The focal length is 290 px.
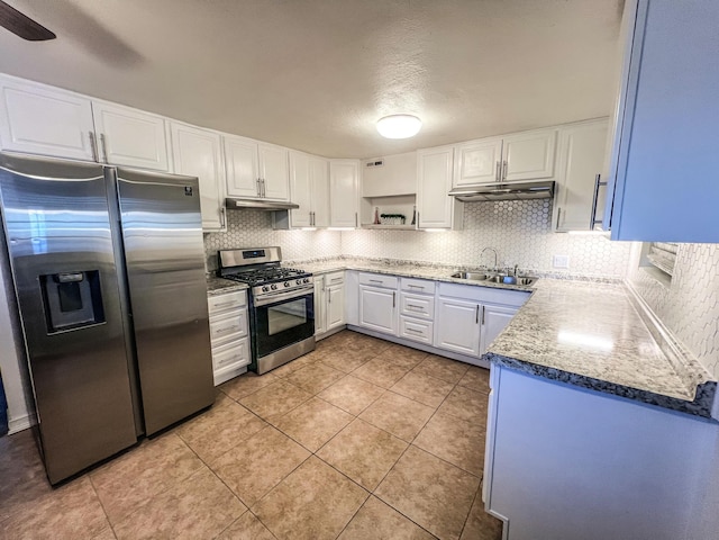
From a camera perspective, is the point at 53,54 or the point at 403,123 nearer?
the point at 53,54

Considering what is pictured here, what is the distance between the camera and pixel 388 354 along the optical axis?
11.2 feet

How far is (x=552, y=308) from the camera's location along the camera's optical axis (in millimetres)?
1906

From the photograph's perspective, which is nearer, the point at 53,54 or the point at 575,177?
the point at 53,54

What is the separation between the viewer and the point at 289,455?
1.94 m

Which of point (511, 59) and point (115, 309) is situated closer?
point (511, 59)

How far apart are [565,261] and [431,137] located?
1825 mm

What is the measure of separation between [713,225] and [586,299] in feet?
5.42

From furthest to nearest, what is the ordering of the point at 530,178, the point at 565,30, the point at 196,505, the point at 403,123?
the point at 530,178, the point at 403,123, the point at 196,505, the point at 565,30

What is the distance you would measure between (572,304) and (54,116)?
3656 mm

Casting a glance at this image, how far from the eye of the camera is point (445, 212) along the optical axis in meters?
3.27

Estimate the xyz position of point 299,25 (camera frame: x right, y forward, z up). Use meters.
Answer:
(-0.27, 1.30, 1.09)

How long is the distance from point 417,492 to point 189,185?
2.51m

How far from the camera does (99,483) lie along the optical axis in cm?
174

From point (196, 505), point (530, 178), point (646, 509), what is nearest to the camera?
point (646, 509)

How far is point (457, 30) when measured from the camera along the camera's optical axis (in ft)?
4.37

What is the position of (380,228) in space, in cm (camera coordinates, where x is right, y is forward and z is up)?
(28, 387, 54)

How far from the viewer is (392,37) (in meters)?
1.38

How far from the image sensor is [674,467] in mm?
955

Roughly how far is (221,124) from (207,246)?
121 centimetres

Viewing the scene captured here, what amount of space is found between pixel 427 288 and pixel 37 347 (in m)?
3.05

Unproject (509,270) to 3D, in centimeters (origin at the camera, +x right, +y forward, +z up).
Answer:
(166, 322, -1)

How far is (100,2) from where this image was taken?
45.5 inches
